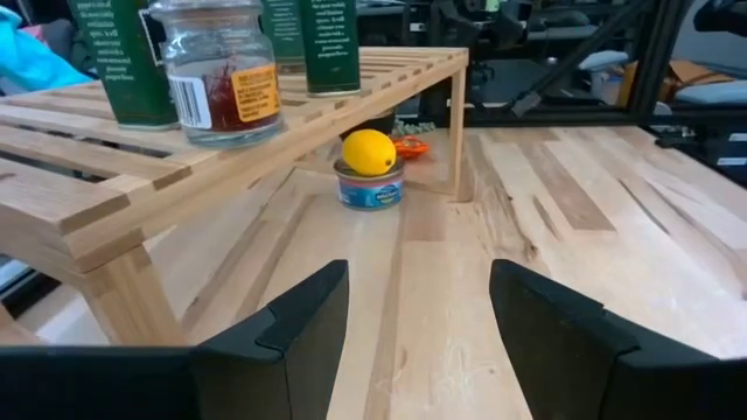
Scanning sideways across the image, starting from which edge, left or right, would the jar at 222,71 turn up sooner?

Left.

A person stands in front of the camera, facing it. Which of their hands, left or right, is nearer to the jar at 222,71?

Right.

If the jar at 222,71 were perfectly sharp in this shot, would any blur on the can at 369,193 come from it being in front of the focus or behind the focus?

Behind the focus.

